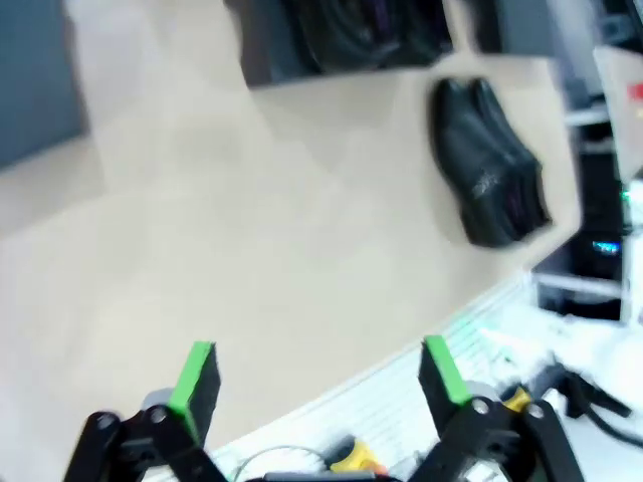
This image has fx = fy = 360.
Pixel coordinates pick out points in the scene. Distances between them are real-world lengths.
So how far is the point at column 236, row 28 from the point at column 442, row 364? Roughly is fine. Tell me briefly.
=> Estimated: 41 centimeters.
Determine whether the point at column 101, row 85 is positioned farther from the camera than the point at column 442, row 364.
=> Yes
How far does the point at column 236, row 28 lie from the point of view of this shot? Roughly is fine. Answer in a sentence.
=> That's 37 centimeters.
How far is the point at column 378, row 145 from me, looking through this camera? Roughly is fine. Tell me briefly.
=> 46 centimeters from the camera.
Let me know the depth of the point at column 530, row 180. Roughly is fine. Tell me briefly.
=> 48 centimeters.
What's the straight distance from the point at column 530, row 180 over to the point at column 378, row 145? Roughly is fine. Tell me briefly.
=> Around 24 centimeters.
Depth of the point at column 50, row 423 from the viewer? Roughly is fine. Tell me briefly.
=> Roughly 30 centimeters from the viewpoint.
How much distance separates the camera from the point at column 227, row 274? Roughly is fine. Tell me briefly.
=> 39 centimeters.
